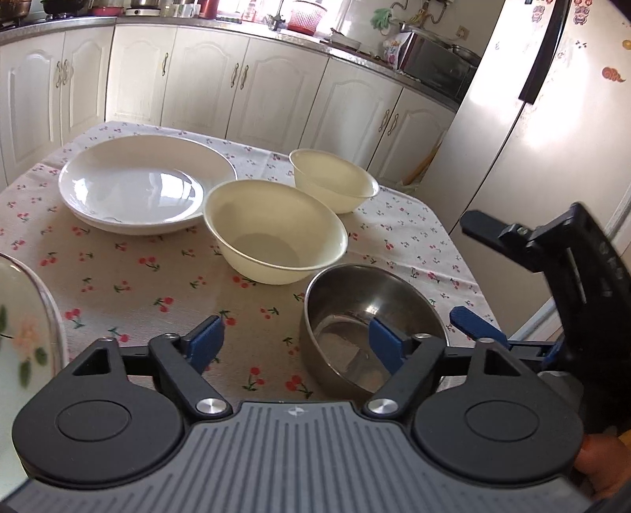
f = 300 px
- I'd like to know the distance between the spot at (331, 40) and the spot at (348, 142). Give it in millimeters.
- 642 mm
- I need to know which is nearer the camera, the spot at (331, 40) or the spot at (210, 435).
- The spot at (210, 435)
- So how far away from us is the spot at (348, 142) in this picture? Give it in millimeters.
- 1352 mm
- What's the depth of the spot at (209, 131) in this frame? Give it in millimeters.
- 1333 mm
- Depth estimate for the spot at (131, 153), please. Give it in millimeters.
- 256 mm
- Estimate the distance between the camera and the spot at (188, 36). Give it in millimeters.
- 1013 mm
- Say the depth of the spot at (441, 49). Give it in millimeters.
- 1122 mm
